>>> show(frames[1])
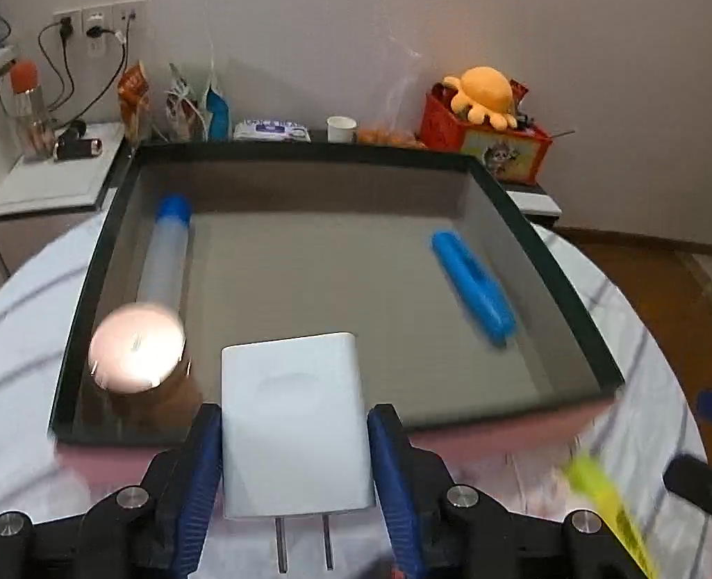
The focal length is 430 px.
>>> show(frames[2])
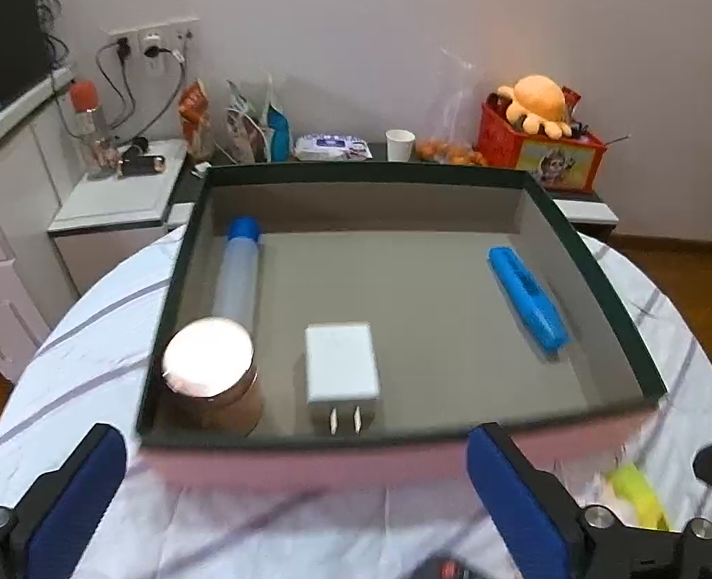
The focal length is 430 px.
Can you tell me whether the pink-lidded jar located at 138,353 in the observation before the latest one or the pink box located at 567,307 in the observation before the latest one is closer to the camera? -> The pink-lidded jar
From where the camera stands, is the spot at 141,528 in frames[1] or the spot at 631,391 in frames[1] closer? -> The spot at 141,528 in frames[1]
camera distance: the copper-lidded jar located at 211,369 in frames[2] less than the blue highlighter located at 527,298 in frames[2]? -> Yes
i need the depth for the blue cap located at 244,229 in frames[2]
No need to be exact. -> 31 centimeters
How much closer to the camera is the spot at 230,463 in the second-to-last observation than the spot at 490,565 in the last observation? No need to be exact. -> 8 centimeters
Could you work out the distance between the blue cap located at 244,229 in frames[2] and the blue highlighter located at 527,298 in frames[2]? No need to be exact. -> 21 centimeters
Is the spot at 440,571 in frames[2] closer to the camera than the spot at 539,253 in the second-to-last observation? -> Yes
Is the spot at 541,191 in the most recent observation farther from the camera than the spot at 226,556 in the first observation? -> Yes
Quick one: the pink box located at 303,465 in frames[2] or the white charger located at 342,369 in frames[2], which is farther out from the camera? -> The white charger
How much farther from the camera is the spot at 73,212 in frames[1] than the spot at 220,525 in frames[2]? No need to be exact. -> 55 centimeters
